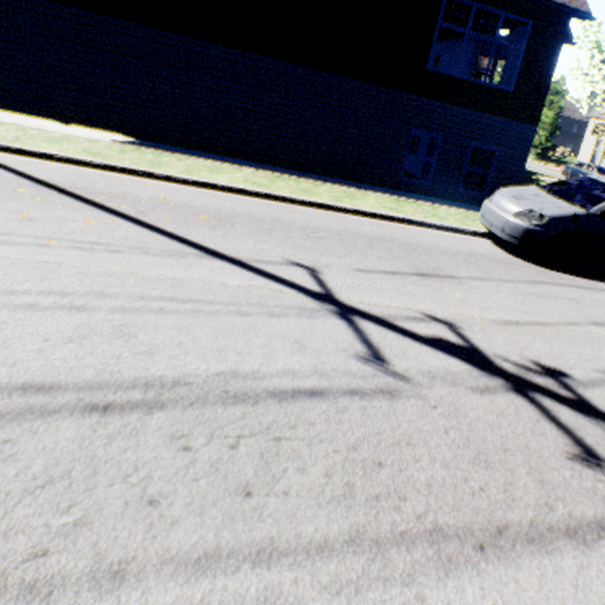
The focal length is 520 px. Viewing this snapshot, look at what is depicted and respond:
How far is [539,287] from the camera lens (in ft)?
23.5

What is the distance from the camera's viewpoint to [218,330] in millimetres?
4256

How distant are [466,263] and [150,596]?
259 inches

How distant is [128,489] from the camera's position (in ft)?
8.61

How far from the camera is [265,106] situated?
581 inches

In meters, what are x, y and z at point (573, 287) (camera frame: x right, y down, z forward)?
(4.23, -0.22, 7.52)

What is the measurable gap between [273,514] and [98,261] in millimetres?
3415

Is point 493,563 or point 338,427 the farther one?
point 338,427

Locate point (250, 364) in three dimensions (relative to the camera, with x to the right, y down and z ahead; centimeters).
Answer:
(-34, 43, 384)

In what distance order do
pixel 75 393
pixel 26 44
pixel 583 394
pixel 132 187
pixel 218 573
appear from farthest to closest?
pixel 26 44 → pixel 132 187 → pixel 583 394 → pixel 75 393 → pixel 218 573

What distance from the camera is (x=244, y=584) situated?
222 centimetres

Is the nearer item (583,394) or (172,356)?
(172,356)

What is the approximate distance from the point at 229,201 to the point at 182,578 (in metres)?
6.89

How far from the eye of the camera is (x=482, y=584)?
2.33m

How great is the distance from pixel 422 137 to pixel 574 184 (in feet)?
58.1

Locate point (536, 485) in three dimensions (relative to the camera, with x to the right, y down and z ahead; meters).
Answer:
(1.44, 1.12, 3.05)

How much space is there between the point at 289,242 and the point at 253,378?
356 centimetres

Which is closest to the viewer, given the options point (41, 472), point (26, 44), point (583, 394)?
point (41, 472)

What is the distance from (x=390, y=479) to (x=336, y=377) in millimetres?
1076

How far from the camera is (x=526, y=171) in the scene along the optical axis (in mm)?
34438

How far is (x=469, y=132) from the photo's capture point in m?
15.4

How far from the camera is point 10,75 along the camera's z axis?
14149 millimetres

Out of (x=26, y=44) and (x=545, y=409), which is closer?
(x=545, y=409)
